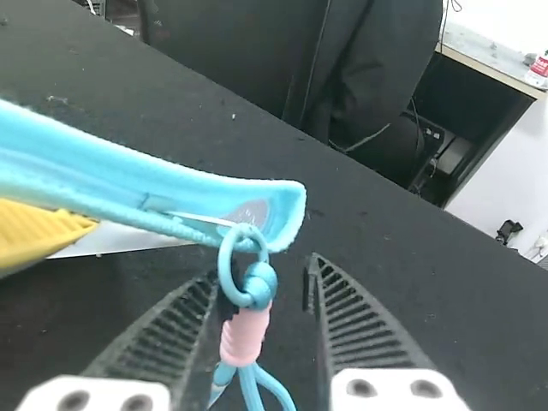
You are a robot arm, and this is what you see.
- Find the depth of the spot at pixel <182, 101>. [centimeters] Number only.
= 43.4
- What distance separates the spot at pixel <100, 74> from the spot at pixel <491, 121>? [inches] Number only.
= 37.6
